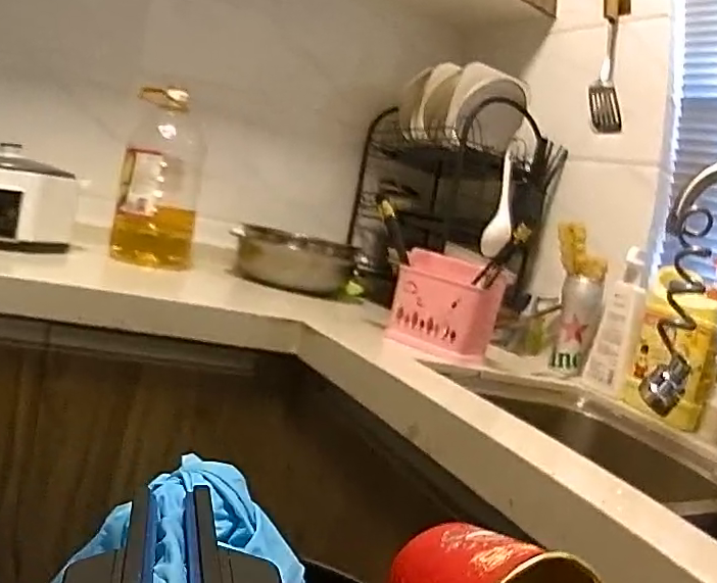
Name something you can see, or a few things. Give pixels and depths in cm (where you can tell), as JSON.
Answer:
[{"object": "oil bottle", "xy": [154, 181], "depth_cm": 106.8}, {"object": "kitchen counter", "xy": [78, 288], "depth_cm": 71.6}, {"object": "crumpled blue plastic bag", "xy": [251, 528]}]

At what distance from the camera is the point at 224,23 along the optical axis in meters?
1.30

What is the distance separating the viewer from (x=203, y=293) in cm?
89.8

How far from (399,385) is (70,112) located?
95.4cm

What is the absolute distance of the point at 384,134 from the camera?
1478 millimetres

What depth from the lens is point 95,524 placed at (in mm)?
796

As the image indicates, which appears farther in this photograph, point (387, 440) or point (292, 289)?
point (292, 289)

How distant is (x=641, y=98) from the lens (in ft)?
3.55

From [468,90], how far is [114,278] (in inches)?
30.10

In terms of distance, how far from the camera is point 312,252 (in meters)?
1.22

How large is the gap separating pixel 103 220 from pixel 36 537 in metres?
0.71

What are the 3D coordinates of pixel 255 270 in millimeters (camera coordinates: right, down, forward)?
(-203, -43, 1228)

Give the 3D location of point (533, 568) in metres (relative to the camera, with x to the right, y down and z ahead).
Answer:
(0.058, 0.080, 0.171)

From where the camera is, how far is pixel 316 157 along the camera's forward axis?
1.46 metres

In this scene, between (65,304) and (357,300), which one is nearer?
(65,304)

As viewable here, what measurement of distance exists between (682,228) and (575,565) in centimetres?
65.5

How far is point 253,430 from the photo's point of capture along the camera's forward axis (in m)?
0.89

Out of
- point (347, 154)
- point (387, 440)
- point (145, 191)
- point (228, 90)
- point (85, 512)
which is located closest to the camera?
point (387, 440)
